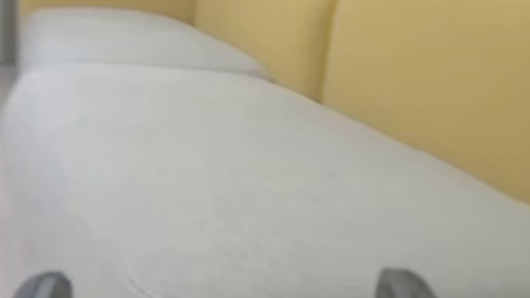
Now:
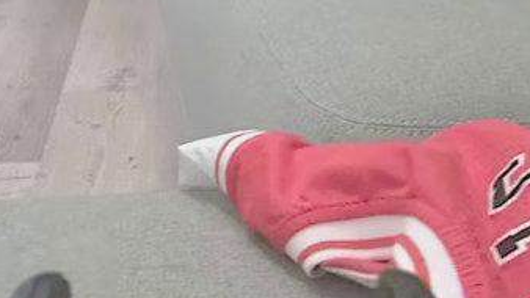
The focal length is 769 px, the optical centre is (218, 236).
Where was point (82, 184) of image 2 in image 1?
out of view
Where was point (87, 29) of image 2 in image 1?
out of view
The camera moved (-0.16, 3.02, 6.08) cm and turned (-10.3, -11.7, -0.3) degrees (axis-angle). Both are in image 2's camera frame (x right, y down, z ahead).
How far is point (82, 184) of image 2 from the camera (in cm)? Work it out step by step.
Same point in image 1: out of view, so can't triangulate
Estimated depth ≈ 112.0 cm
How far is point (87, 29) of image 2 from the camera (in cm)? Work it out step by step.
Same point in image 1: out of view, so can't triangulate
Estimated depth ≈ 176.8 cm
